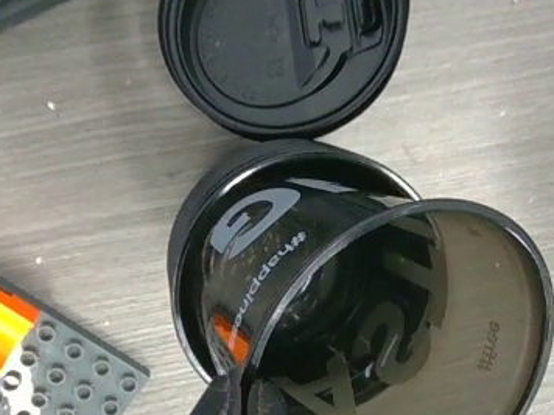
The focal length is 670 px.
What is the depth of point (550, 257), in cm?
36.6
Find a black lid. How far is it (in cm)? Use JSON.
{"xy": [287, 0], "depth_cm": 25.3}
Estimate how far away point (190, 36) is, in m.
0.259
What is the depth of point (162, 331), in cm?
34.7
